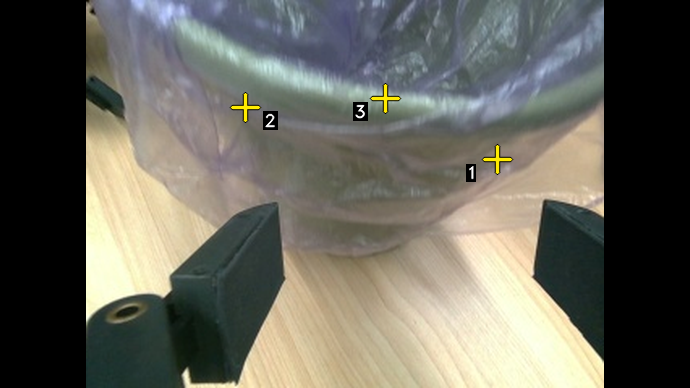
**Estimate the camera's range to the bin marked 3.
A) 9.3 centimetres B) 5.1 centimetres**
A

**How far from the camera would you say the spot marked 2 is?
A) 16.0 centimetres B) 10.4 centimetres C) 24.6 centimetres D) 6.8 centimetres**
B

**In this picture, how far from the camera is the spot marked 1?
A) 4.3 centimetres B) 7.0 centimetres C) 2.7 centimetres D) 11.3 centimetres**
D

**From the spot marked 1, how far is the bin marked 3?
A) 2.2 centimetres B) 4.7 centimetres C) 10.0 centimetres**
B

